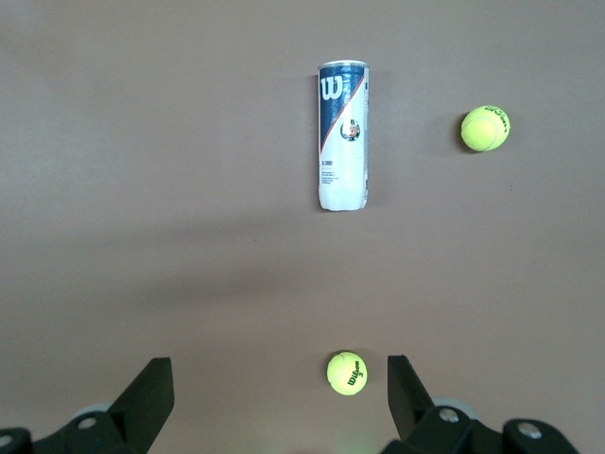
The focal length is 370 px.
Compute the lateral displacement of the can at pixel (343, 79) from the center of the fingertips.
0.068 metres right.
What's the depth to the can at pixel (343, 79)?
0.506 metres.
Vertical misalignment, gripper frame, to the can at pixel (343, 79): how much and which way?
0.225 metres up.
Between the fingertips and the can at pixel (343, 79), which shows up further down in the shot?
The fingertips.
